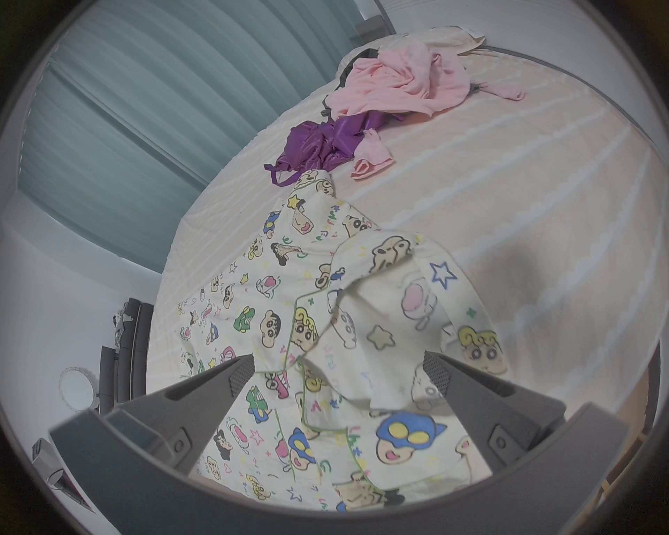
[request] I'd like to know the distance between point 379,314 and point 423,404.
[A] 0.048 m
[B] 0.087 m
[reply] B
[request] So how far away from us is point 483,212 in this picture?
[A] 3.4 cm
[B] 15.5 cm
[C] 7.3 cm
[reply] B
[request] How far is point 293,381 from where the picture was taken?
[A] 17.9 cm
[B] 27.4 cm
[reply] A
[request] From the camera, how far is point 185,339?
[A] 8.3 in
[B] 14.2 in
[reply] B
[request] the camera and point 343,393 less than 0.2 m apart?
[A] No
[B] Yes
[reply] B
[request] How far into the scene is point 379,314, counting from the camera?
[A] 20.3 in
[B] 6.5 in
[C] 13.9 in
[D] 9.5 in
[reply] B
